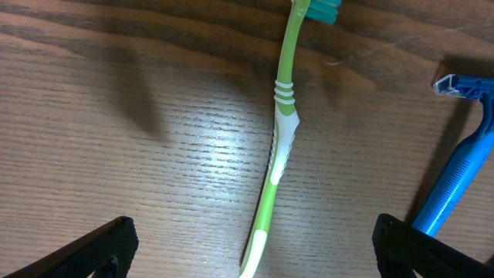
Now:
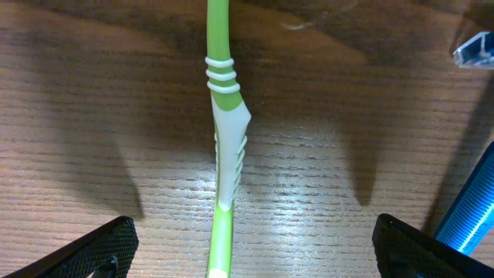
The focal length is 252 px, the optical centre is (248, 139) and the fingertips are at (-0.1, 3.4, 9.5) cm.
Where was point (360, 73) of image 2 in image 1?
[371, 95]
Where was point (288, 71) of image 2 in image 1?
[324, 92]
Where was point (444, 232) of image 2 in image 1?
[424, 210]
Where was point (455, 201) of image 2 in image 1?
[431, 189]
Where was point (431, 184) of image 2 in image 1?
[416, 175]
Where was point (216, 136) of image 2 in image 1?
[276, 132]
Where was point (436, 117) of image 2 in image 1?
[421, 127]
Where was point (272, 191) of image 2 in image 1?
[303, 174]
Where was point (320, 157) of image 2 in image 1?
[340, 151]
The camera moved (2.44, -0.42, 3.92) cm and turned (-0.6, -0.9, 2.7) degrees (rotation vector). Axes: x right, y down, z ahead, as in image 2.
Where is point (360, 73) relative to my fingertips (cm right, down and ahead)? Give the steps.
Match in image 1: (371, 95)
Lens distortion: small
Without the rotation = (371, 95) rotated by (0.6, 0.9, -2.7) degrees = (374, 86)
Disparity in x = 374 - 360 = 14 px
Pixels from centre = 374 - 248 = 126 px
Depth = (focal length * move right - pixels from centre * move ahead) / disparity = (252 * 2.44 - 126 * 3.92) / 14 = (614.88 - 493.92) / 14 = 120.96 / 14 = 8.6 cm
Right of the camera = (x - centre x) * depth / focal length = (360 - 248) * 8.6 / 252 = 3.8 cm
Down from the camera = (y - centre y) * depth / focal length = (73 - 139) * 8.6 / 252 = -2.3 cm
From the fingertips = (right, down, depth) - fingertips = (3.8, -2.3, 8.6) - (-0.1, 3.4, 9.5) = (3.9, -5.7, -0.9) cm
Between the fingers? no
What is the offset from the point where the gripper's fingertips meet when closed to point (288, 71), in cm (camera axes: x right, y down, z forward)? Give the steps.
Match in image 1: (324, 92)
Lens distortion: small
Without the rotation = (324, 92) rotated by (0.6, 0.9, -2.7) degrees = (326, 85)
Disparity in x = 326 - 288 = 38 px
Pixels from centre = 326 - 248 = 78 px
Depth = (focal length * move right - pixels from centre * move ahead) / disparity = (252 * 2.44 - 78 * 3.92) / 38 = (614.88 - 305.76) / 38 = 309.12 / 38 = 8.1 cm
Right of the camera = (x - centre x) * depth / focal length = (288 - 248) * 8.1 / 252 = 1.3 cm
Down from the camera = (y - centre y) * depth / focal length = (71 - 139) * 8.1 / 252 = -2.2 cm
From the fingertips = (right, down, depth) - fingertips = (1.3, -2.2, 8.1) - (-0.1, 3.4, 9.5) = (1.4, -5.6, -1.4) cm
Between the fingers? no
